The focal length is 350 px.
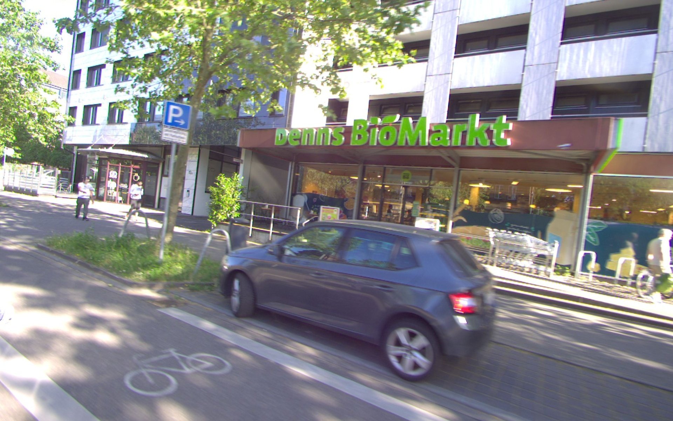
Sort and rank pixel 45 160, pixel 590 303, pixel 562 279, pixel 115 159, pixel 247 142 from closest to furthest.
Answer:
1. pixel 590 303
2. pixel 562 279
3. pixel 247 142
4. pixel 115 159
5. pixel 45 160

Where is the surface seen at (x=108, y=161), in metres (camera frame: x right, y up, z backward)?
(-15.82, 3.89, -23.86)

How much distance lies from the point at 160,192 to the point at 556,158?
23799 mm

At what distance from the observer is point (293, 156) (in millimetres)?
14589

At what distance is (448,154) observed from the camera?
10.5 metres

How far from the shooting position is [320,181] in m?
19.1

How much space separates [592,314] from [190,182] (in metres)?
21.6

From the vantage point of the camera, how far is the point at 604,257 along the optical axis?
1051 cm

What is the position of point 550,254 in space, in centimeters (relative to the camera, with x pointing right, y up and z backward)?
(611, -95, -996)

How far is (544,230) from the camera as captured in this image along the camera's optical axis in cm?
1132

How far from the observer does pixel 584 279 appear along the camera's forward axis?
34.5 feet

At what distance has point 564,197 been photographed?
16702 millimetres

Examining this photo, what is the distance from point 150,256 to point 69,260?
1798mm

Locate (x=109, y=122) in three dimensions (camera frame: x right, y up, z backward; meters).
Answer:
(-17.32, 7.11, -26.27)

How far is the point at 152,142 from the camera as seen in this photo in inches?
901

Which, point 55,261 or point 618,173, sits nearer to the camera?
point 55,261

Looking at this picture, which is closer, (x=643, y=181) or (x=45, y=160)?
(x=643, y=181)

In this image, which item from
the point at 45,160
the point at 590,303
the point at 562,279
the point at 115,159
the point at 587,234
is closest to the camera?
the point at 590,303

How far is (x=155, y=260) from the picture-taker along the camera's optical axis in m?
6.32

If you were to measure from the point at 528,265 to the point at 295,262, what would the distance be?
29.1ft

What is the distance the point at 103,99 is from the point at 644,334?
1302 inches

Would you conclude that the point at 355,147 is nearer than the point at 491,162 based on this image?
Yes

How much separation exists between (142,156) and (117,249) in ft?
62.9
